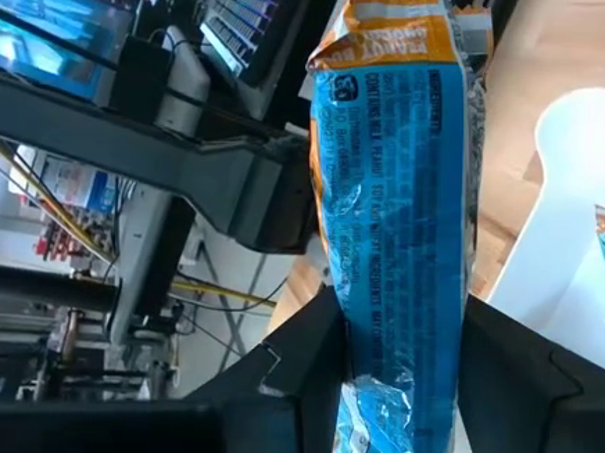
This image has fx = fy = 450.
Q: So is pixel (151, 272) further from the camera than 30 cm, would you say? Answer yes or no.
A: Yes
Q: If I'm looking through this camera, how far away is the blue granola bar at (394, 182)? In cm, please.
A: 8 cm
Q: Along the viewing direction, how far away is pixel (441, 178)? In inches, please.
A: 3 in
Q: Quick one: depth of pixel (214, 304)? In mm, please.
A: 3519 mm
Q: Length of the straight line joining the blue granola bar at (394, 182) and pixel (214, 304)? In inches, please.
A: 140 in
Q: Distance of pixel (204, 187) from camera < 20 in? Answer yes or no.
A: Yes
